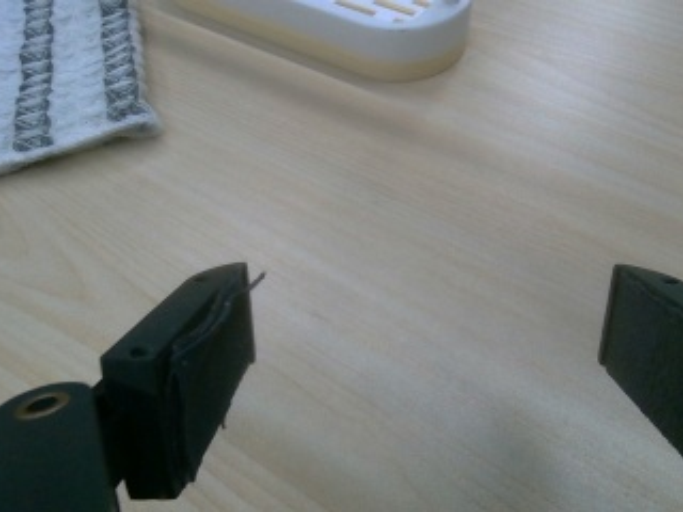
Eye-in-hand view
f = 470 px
Operator: Between pixel <133, 197> and pixel <199, 71>, which is at greater depth?
Robot: Pixel <199, 71>.
Operator: Is pixel <553, 361> at a shallower depth than pixel <532, 148>?
Robot: Yep.
Operator: I'm wondering how far pixel <675, 148> is from pixel <532, 148>. Roughly is fine. Say it as you would aloud.
Robot: Five centimetres.
Operator: Need the farther of pixel <65, 237> and pixel <570, 323> from the camera.
Robot: Pixel <65, 237>.
Operator: camera to pixel <675, 148> distance pls
Roughly is fine. Say it as you would aloud.
Robot: Sixteen centimetres.
